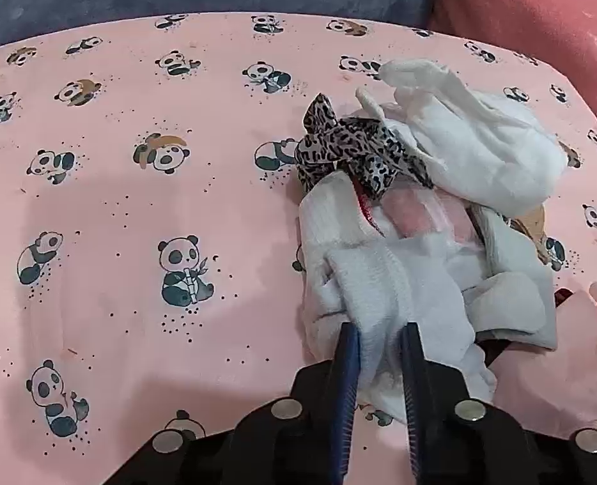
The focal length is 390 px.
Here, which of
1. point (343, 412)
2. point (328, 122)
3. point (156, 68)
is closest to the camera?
point (343, 412)

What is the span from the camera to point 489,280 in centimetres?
14.8

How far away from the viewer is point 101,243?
0.183 metres

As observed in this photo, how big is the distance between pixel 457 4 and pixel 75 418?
0.661 metres

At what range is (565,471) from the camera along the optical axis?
0.178ft

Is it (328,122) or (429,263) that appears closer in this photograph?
(429,263)

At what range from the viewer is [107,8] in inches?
12.76

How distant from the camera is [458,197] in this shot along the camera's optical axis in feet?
0.573

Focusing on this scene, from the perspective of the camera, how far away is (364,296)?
12.9 centimetres

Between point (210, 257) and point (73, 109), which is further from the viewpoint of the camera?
point (73, 109)

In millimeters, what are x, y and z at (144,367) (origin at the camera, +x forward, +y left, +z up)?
(156, 68, -53)

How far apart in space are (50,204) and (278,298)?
0.142 meters

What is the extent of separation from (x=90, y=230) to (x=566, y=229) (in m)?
0.292

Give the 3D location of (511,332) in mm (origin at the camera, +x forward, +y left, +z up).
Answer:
(137, -83, -37)

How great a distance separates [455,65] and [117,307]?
31.6 centimetres

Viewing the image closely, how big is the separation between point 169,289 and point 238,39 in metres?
0.205

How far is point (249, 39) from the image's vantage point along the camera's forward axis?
279 mm

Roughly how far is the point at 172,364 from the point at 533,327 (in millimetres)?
151

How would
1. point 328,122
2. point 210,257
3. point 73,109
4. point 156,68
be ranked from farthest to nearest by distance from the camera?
1. point 156,68
2. point 73,109
3. point 210,257
4. point 328,122

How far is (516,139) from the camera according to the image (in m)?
0.151

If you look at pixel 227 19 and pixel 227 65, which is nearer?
pixel 227 65

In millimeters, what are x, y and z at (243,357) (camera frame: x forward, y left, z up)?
(163, 25, -49)

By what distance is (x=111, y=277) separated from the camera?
17.4 cm
